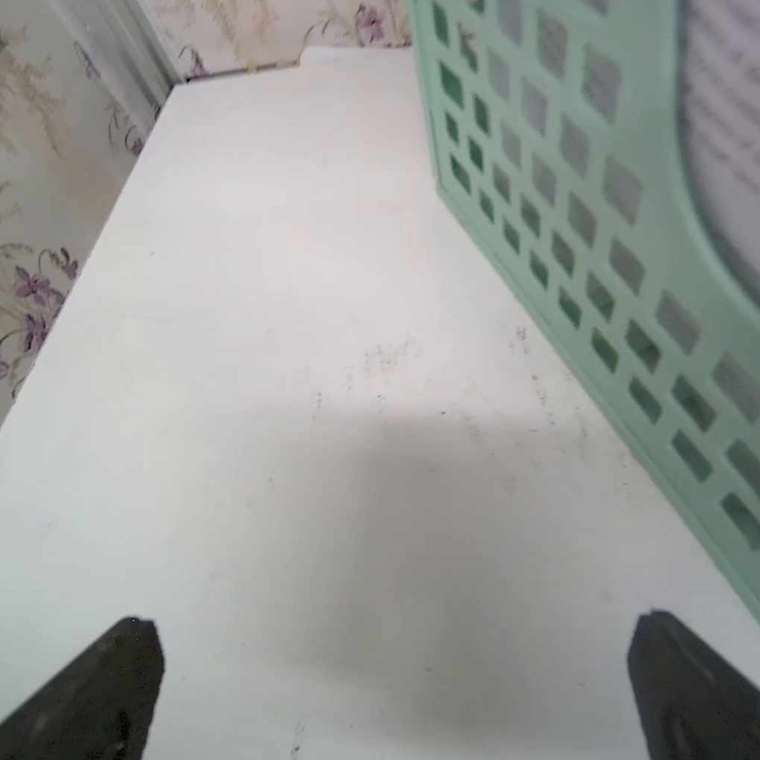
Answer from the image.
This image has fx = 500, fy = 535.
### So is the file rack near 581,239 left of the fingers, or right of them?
right

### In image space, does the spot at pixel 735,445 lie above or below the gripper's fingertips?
above

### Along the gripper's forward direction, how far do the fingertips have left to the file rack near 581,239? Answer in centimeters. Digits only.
9

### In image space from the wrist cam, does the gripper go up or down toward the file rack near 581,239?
up

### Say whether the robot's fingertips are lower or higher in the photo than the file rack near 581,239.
lower

